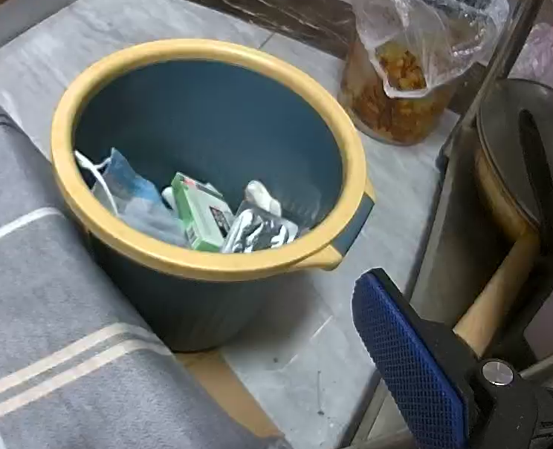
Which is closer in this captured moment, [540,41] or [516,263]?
[516,263]

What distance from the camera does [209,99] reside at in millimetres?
465

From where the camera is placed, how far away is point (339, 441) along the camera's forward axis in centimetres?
50.0

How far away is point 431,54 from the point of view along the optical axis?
0.60 meters

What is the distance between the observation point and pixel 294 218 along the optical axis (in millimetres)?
486

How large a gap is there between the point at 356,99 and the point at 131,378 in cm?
63.2

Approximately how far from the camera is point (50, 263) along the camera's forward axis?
0.30m

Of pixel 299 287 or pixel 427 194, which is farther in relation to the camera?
pixel 427 194

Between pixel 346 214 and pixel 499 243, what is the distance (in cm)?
33.8

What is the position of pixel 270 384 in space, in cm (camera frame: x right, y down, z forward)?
(-0.1, 19.1, 52.4)

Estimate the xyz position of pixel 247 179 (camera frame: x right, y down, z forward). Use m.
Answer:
(-0.033, -0.053, 0.534)

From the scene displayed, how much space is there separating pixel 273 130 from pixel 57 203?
0.770ft

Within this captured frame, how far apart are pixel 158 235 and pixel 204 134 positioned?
5.91 inches

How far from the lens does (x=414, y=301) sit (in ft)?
1.68

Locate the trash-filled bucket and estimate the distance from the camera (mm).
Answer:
(207, 257), 287 mm

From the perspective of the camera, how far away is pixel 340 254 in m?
0.33

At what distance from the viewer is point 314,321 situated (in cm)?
58.2

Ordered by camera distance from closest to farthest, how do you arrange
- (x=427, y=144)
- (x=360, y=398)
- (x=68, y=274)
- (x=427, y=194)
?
1. (x=68, y=274)
2. (x=360, y=398)
3. (x=427, y=194)
4. (x=427, y=144)
